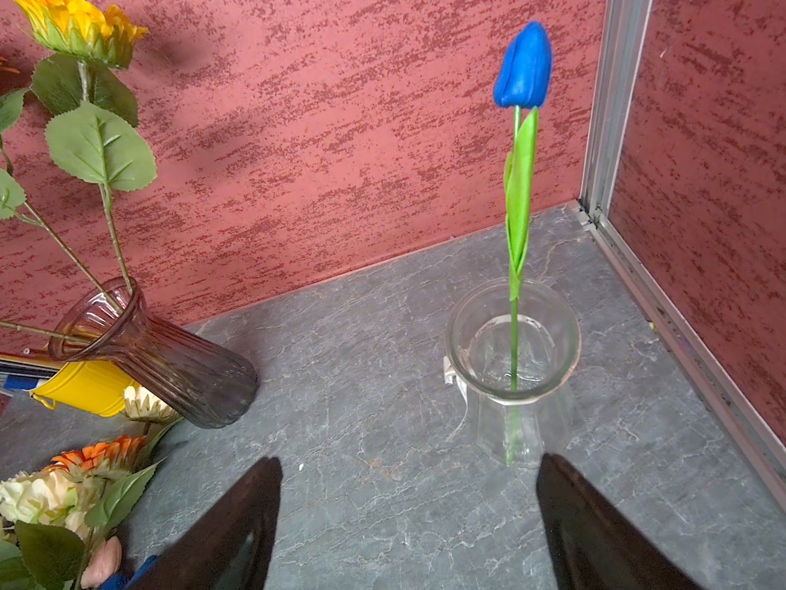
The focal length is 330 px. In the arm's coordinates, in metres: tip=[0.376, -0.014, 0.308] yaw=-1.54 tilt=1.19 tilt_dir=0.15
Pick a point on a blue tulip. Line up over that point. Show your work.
Blue tulip: at (523, 78)
Going straight down, the gripper lands at: (499, 559)
Gap right in the image ~ 0.076 m
Gap up in the image ~ 0.196 m
Image right, in the arm's axes = (cos(yaw), sin(yaw)) = (cos(-1.54), sin(-1.54)) = (0.031, -1.000)
Image up, in the arm's axes = (-sin(yaw), cos(yaw)) = (1.000, 0.031)
Move = gap right * image right + gap up * image up = 0.076 * (0.031, -1.000) + 0.196 * (1.000, 0.031) = (0.198, -0.070) m
New position = tip + move = (0.376, -0.014) + (0.198, -0.070) = (0.574, -0.084) m
Distance to move = sqrt(0.198**2 + (-0.070)**2) = 0.210 m
Lined up to begin with (within 0.02 m)? 0.210 >= 0.02, so no
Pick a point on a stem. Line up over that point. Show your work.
Stem: at (104, 187)
Going straight down, the gripper lands at: (499, 559)
Gap right in the image ~ -0.294 m
Gap up in the image ~ 0.244 m
Image right, in the arm's axes = (cos(yaw), sin(yaw)) = (cos(-1.54), sin(-1.54)) = (0.031, -1.000)
Image up, in the arm's axes = (-sin(yaw), cos(yaw)) = (1.000, 0.031)
Move = gap right * image right + gap up * image up = -0.294 * (0.031, -1.000) + 0.244 * (1.000, 0.031) = (0.235, 0.302) m
New position = tip + move = (0.376, -0.014) + (0.235, 0.302) = (0.611, 0.288) m
Distance to move = sqrt(0.235**2 + 0.302**2) = 0.383 m
Lined up to begin with (within 0.02 m)? 0.383 >= 0.02, so no
